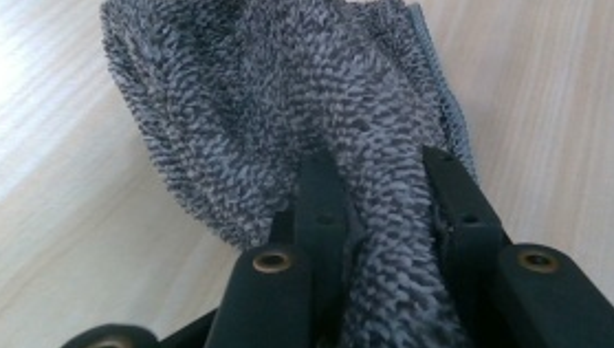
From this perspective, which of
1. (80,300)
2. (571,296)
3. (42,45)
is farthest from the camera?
(42,45)

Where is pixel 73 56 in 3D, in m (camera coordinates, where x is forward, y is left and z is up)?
(0.183, 0.088, 0.044)

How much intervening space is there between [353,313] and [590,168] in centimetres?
13.2

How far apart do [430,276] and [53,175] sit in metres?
0.129

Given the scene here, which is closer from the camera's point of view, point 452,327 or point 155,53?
point 452,327

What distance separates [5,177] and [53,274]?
0.128 feet

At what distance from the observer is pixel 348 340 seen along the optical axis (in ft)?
0.242

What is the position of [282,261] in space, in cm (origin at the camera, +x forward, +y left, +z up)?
(7.0, 0.3, -1.2)

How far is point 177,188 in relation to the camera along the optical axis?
0.136 metres

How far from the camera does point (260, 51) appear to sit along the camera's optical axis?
4.16 inches

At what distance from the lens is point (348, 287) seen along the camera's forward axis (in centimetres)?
7.8

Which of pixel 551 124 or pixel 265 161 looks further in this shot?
pixel 551 124

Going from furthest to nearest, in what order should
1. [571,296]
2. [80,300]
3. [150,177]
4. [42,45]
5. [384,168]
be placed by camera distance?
[42,45] → [150,177] → [80,300] → [384,168] → [571,296]

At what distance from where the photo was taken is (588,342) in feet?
0.170

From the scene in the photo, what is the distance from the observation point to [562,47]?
0.197 meters

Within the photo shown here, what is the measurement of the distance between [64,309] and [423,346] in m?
0.105

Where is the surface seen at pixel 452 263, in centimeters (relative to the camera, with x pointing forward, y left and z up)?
(7.4, -2.3, -1.4)

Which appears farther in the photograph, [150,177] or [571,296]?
[150,177]

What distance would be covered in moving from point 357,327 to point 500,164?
0.112m

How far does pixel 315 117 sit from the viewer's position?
96mm

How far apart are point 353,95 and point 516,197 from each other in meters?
0.092

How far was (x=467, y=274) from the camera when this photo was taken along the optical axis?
7.4 cm

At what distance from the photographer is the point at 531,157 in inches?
6.54
